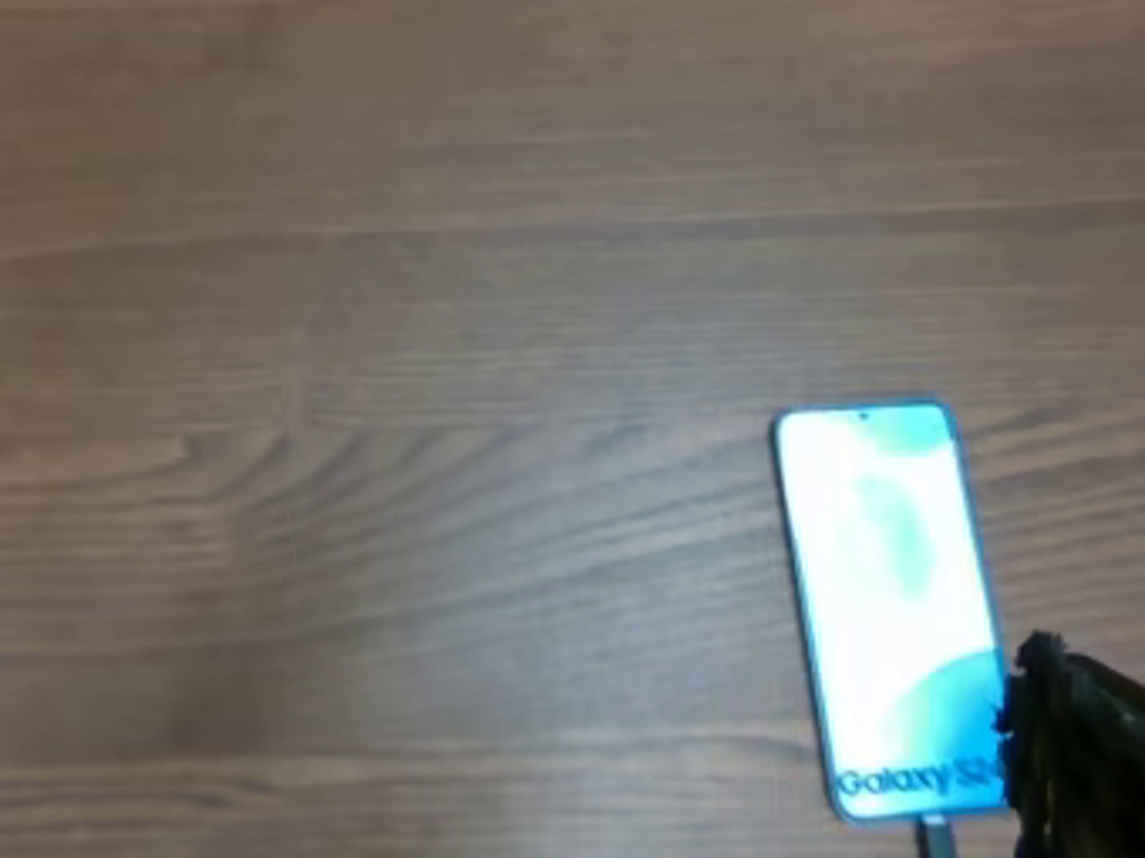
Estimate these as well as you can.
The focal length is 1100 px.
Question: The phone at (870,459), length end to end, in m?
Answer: 0.157 m

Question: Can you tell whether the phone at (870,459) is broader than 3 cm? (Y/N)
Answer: Y

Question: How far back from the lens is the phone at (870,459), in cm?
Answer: 45.0 cm

